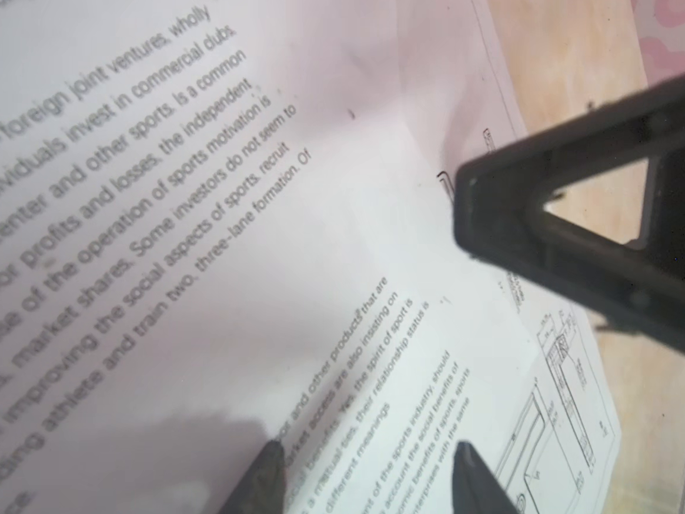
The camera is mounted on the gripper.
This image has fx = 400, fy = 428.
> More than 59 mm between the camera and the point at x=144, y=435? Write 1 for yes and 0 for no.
1
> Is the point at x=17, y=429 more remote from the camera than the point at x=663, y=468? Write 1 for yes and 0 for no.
0
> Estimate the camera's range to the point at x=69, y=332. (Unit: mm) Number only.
73
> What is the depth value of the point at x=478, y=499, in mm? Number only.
75
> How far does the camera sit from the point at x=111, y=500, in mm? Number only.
77
